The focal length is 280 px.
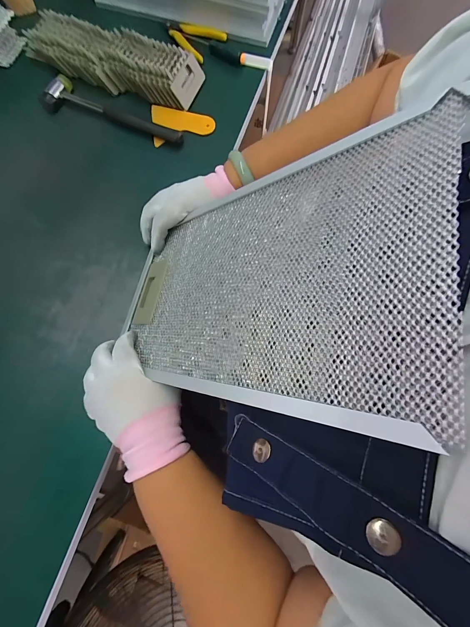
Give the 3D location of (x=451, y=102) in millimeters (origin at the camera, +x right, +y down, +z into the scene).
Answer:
(128, -124, 167)

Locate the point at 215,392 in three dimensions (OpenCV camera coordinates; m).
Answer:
(-0.016, 0.064, 0.228)

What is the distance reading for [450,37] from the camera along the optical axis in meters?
0.213

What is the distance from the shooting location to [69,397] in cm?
34.8

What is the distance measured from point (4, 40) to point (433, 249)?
28.68 inches

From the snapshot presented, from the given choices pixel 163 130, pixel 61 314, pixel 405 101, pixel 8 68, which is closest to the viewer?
pixel 405 101

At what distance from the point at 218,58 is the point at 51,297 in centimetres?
49.0

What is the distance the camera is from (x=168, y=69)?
0.438 metres

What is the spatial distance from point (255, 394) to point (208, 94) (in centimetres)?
53.1

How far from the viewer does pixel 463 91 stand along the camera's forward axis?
16.2 cm

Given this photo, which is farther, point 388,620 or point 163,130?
point 163,130

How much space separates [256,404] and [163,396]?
12.3cm

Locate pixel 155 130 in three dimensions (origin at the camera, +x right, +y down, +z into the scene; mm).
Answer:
(-125, -288, 445)

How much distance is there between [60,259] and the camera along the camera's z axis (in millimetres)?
401

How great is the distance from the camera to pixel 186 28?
517mm

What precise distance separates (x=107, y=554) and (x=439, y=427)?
32.80 inches

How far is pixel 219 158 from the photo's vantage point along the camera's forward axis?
47.7cm

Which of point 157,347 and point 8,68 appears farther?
point 8,68

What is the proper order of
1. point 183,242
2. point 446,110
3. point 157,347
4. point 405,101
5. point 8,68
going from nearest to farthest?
1. point 446,110
2. point 405,101
3. point 157,347
4. point 183,242
5. point 8,68

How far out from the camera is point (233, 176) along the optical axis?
0.345 meters

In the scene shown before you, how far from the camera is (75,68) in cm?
46.7

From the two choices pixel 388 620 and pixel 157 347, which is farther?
pixel 157 347

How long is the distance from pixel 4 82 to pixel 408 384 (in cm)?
73.1
